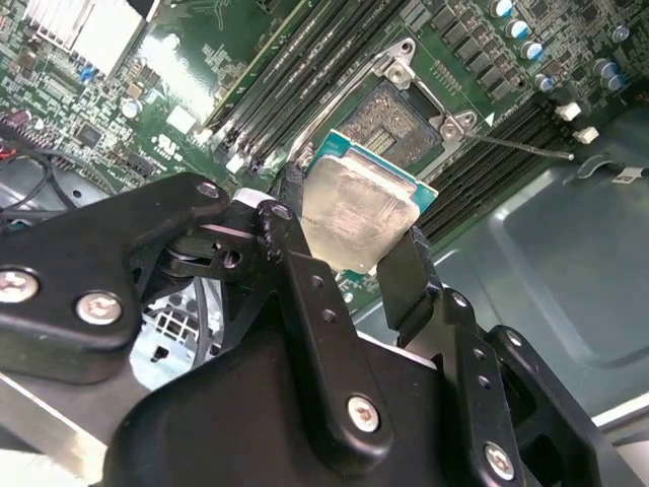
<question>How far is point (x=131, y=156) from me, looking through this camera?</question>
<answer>~24.6 centimetres</answer>
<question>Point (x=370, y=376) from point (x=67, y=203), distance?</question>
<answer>~25.6 centimetres</answer>
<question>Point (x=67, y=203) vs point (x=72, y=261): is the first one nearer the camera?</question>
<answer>No</answer>
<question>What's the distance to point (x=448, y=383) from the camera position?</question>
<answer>~8.6 centimetres</answer>
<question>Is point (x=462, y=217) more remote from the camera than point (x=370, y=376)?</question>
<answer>Yes</answer>
